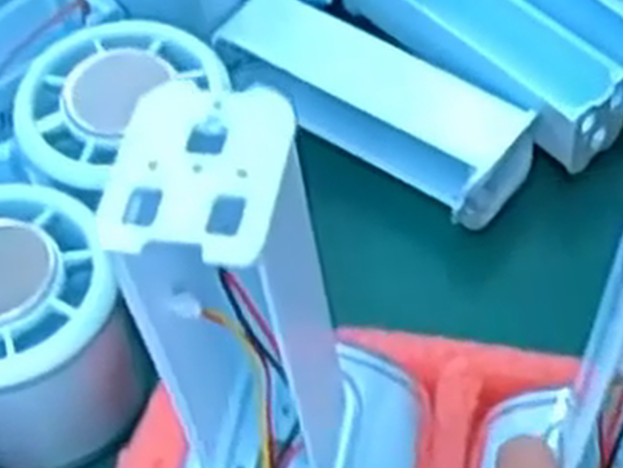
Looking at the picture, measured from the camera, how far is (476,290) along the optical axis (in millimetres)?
394

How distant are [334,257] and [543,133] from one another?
74 millimetres

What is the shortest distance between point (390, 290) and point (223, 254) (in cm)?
21.4

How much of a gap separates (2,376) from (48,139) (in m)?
0.071

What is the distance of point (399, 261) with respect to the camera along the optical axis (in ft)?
1.295

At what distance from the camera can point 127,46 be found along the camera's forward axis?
13.90 inches

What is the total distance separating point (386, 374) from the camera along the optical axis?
28.7 centimetres

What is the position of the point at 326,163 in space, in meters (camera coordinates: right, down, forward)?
(0.005, -0.022, 0.403)

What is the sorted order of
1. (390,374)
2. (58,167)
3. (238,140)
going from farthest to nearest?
1. (58,167)
2. (390,374)
3. (238,140)

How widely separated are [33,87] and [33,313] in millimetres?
72

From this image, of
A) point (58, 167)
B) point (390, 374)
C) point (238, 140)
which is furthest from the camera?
point (58, 167)

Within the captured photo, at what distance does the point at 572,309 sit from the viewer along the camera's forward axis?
0.391 metres

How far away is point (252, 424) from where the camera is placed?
0.887 ft

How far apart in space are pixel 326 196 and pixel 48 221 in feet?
0.345

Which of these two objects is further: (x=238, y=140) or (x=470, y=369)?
(x=470, y=369)

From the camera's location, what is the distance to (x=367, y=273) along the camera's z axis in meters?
0.394

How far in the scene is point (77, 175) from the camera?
1.090 feet

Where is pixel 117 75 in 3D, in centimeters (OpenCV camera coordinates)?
(-5.2, -4.3, 35.2)

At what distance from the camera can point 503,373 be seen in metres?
0.307

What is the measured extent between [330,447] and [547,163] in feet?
0.512

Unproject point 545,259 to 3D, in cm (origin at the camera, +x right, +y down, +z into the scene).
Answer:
(7.3, 0.8, 39.3)

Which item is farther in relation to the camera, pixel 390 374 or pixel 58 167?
pixel 58 167
